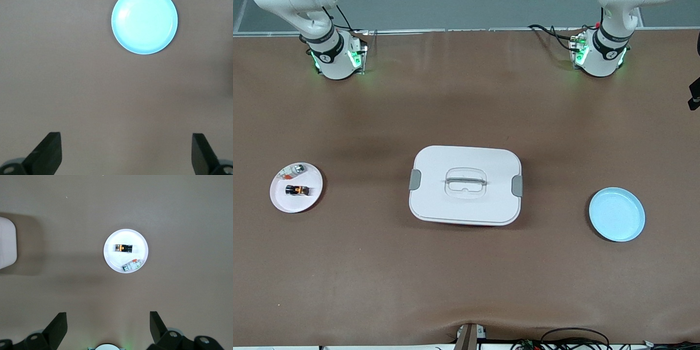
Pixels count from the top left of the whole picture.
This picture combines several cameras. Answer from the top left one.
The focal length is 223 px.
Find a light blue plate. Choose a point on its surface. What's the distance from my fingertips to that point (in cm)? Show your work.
Where the fingertips would meet: pixel (126, 145), depth ~ 16.4 cm
Light blue plate: pixel (144, 20), depth ~ 63.4 cm
Ahead = object depth - fingertip depth = 63.4 - 16.4 = 47.0 cm
Right of the fingertips ~ 2.2 cm
Down from the fingertips ~ -17.8 cm
Total distance = sqrt(ahead**2 + right**2 + down**2) = sqrt(47.0**2 + 2.2**2 + (-17.8)**2) = 50.3 cm
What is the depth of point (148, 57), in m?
0.653
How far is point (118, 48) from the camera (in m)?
0.653
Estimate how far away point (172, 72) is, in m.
0.656
